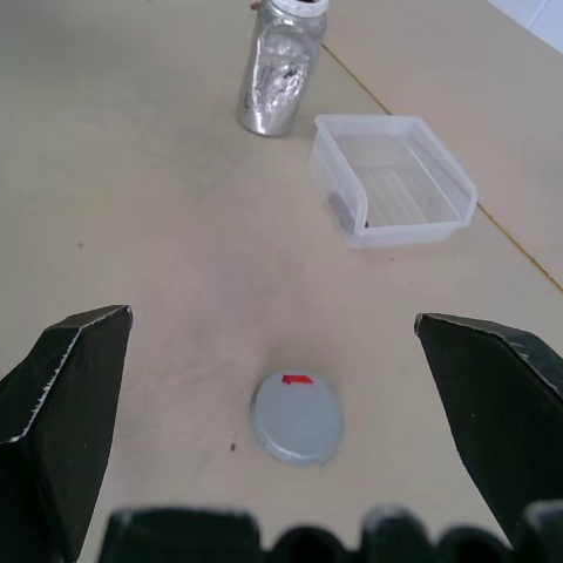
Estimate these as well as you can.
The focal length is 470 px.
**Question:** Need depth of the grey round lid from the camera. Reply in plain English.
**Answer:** From the look of it, the grey round lid is 0.235 m from the camera.

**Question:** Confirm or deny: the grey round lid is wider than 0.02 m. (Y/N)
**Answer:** Y.

